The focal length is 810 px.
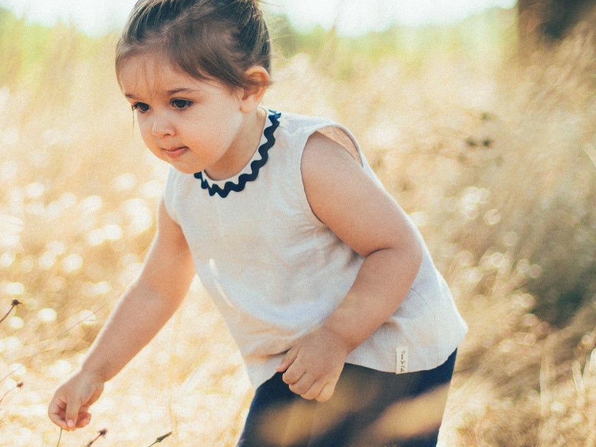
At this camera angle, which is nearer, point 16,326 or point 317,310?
point 317,310

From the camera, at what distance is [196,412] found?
2.46 metres

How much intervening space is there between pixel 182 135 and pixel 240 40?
0.71 ft

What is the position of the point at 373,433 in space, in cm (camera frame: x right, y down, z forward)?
(13, 39, 161)

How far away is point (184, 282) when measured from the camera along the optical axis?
1.74 metres

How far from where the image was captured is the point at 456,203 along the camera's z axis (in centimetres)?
360

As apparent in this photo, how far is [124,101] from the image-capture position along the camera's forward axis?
4.12 meters

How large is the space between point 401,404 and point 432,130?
226cm

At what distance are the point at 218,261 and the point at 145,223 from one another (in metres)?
1.38

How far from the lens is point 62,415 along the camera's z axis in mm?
1551

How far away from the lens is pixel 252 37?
154 centimetres

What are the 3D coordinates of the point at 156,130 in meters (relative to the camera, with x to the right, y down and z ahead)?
(-0.26, -0.17, 1.44)

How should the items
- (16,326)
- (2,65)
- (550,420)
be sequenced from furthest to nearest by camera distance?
(2,65), (550,420), (16,326)

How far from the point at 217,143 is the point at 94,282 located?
178 cm

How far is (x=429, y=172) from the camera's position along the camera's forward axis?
384 cm

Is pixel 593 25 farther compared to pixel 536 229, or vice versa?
pixel 593 25

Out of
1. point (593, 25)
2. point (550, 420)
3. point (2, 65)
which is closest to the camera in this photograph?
point (550, 420)

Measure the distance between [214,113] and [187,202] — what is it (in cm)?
26

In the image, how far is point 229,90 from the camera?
150cm

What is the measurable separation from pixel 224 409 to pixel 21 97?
6.96 ft

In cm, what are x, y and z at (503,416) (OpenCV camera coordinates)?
(61, 58, 265)

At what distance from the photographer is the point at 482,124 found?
3802 millimetres

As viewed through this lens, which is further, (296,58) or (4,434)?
(296,58)
